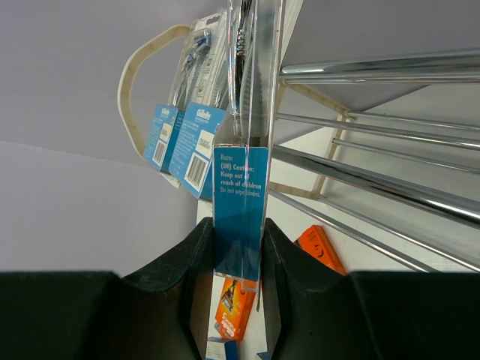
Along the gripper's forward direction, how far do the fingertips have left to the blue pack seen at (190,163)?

9.1cm

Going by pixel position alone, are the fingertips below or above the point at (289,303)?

above

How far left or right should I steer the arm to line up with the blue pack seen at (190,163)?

left: 3.8cm

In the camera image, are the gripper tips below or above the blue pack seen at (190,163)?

below

